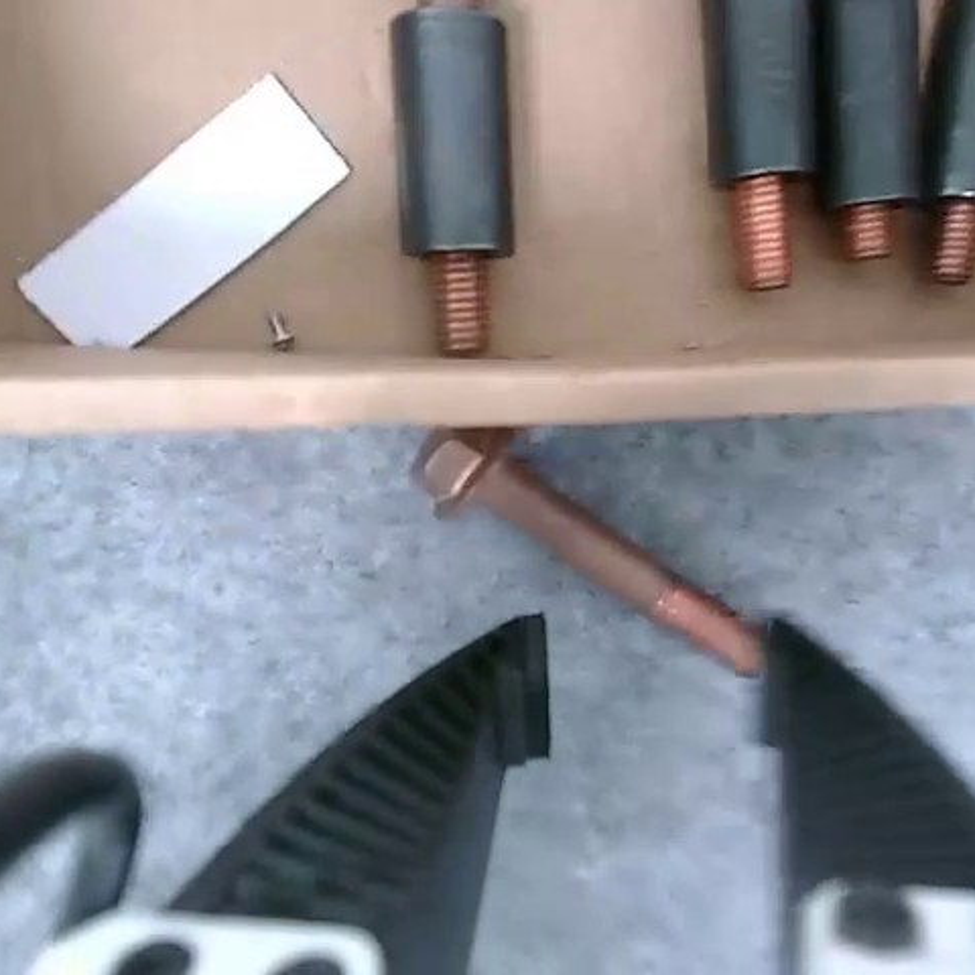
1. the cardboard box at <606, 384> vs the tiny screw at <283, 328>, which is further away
The tiny screw
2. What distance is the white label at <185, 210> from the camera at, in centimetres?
14.2 centimetres
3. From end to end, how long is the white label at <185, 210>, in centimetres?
5.1 centimetres
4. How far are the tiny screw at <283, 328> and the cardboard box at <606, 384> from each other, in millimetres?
75 millimetres
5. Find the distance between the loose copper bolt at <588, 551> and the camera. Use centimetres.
15.7 centimetres
